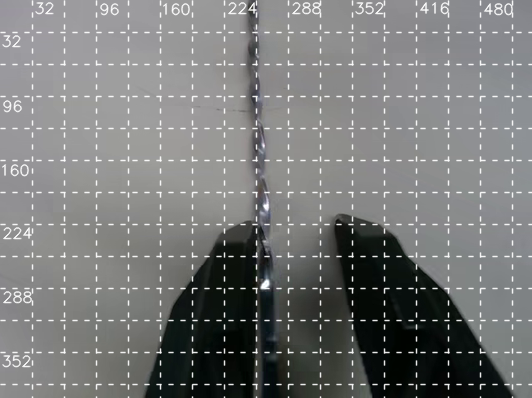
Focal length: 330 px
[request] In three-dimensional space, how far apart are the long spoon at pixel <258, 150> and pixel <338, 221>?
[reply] 1.5 inches.
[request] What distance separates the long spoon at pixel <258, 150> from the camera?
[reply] 4.5 inches.
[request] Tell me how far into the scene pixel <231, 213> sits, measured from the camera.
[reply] 4.2 inches.
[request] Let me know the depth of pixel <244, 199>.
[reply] 4.3 inches.
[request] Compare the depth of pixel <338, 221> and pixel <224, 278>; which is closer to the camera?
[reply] Pixel <224, 278>.
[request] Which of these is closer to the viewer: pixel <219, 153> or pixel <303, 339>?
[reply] Pixel <303, 339>.
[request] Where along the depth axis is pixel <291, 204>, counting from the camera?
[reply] 4.2 inches.
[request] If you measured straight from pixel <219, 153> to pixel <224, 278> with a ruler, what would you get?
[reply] 2.3 inches.
